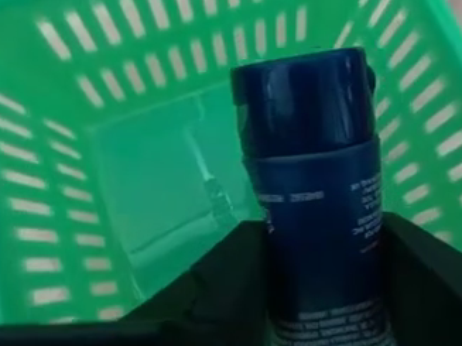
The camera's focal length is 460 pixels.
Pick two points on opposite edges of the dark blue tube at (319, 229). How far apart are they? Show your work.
Actual size ≈ 2.2 cm
Edges: (269, 235), (380, 222)
Size in pixels = sqrt((380 - 269)^2 + (235 - 222)^2) = 112 px
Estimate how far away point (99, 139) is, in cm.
15.2
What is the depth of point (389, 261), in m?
0.094
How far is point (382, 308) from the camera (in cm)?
9.1
